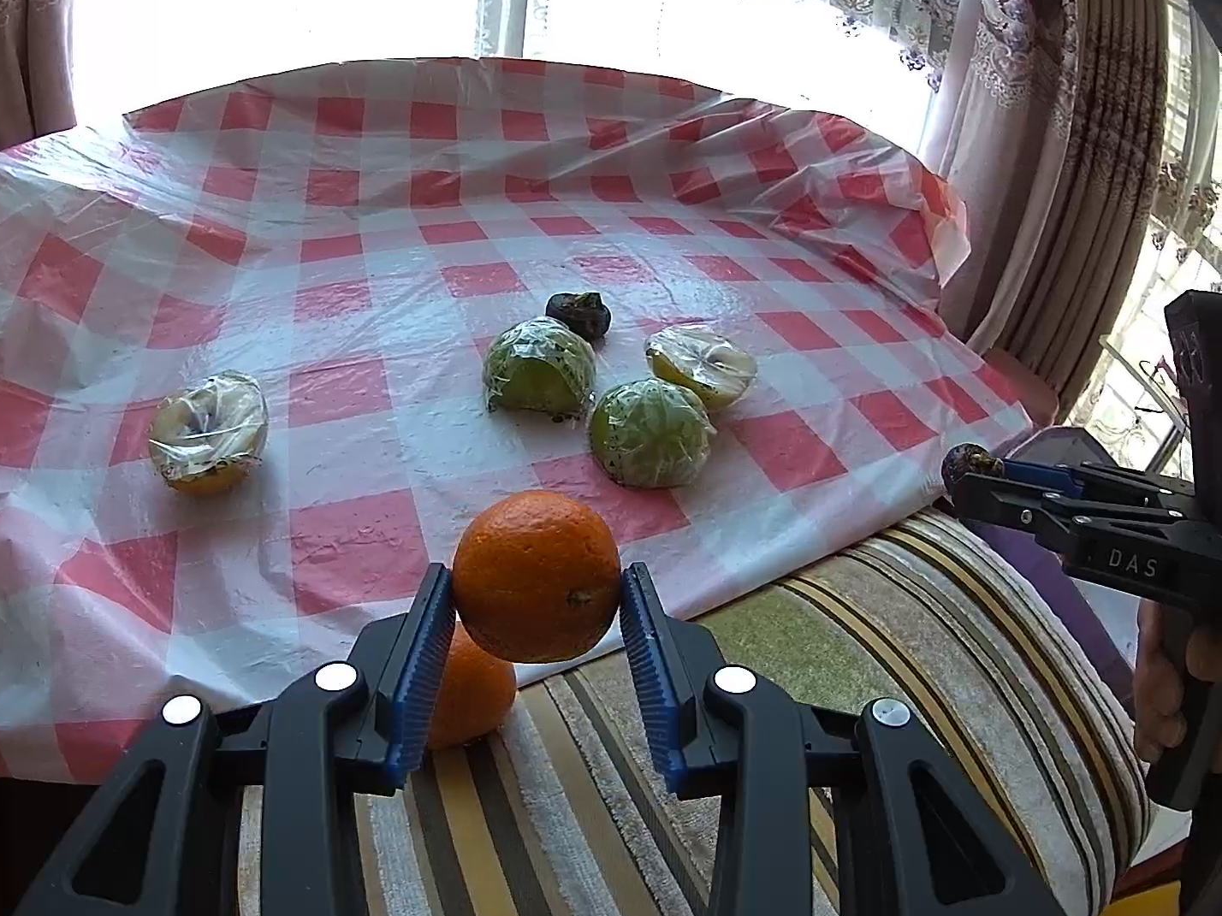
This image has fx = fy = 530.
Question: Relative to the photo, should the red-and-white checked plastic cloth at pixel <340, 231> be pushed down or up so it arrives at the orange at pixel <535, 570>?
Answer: Down.

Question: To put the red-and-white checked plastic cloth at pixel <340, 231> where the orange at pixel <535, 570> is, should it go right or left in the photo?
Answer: Right.

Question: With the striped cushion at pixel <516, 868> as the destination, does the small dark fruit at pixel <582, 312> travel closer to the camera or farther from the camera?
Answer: Closer.

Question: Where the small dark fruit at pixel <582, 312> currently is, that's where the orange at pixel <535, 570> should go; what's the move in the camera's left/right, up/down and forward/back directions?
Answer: Right by 27 millimeters, then up by 111 millimeters, then forward by 215 millimeters.

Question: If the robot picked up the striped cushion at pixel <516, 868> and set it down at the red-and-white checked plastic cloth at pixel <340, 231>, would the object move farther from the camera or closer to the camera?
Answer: Farther.

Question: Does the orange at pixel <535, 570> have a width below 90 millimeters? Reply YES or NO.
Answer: YES.

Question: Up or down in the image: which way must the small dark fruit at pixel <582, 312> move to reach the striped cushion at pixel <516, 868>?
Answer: Down.

